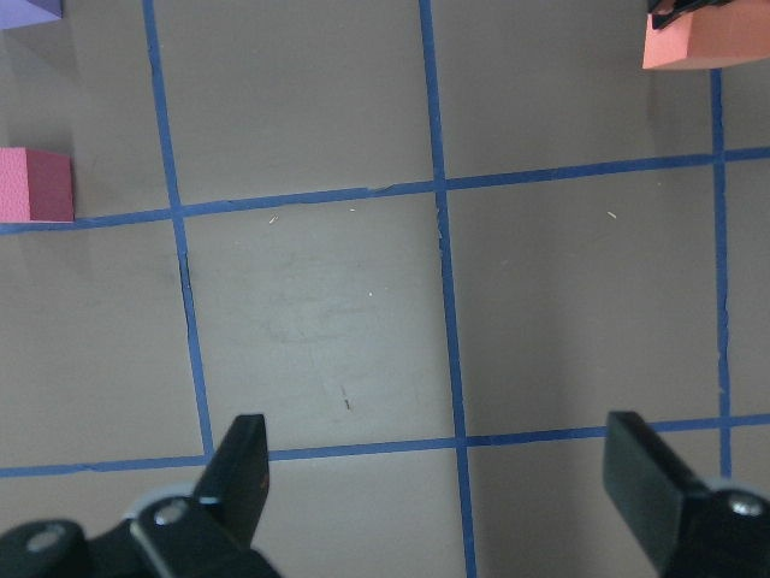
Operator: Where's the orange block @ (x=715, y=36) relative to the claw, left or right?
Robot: right
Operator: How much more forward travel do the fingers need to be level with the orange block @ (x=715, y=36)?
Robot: ~10.8 in
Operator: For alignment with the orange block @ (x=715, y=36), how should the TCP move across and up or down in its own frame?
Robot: 8.1 in to the right, then 6.4 in up
